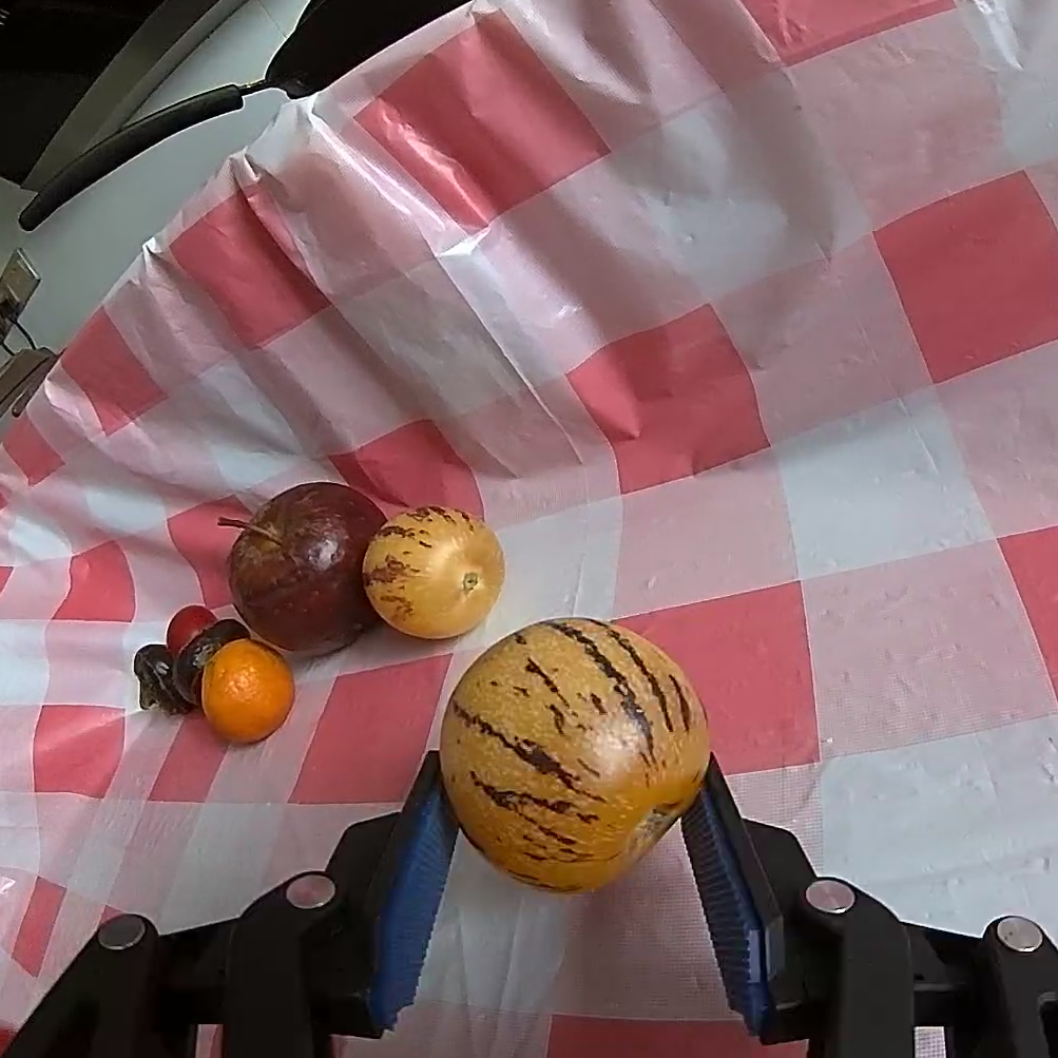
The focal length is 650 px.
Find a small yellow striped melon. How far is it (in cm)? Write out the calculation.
Pixel: (435, 573)
Opposite edges: (362, 573), (504, 573)
Apparent size = 504 − 362 = 142 px
True size ≈ 4.6 cm
Depth = focal length × true size / apparent size = 650 × 4.6 / 142 = 21.1 cm
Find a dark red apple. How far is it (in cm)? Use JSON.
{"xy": [305, 581], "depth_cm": 21.3}
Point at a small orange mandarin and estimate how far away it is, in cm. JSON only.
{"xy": [247, 689], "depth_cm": 21.9}
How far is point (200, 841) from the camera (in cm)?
21.2
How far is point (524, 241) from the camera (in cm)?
17.4
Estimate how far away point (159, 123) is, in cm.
27.5
